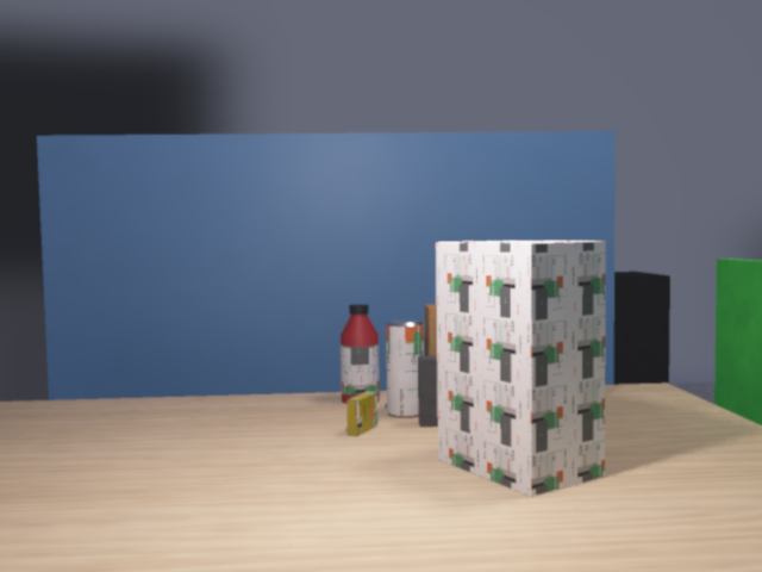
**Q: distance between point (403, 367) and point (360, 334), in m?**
0.117 m.

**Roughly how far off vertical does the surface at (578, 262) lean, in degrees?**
0 deg.

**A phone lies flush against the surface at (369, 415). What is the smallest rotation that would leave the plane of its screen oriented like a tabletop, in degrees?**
90 deg.

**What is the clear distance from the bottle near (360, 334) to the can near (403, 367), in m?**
0.059 m.

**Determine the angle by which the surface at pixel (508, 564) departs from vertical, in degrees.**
90 deg.

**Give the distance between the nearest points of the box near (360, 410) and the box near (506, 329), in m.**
0.141 m.

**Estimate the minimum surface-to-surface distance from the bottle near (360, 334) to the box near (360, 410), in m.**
0.122 m.

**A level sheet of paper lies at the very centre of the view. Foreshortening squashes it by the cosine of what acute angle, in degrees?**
86 deg.

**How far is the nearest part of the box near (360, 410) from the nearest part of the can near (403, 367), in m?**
0.048 m.

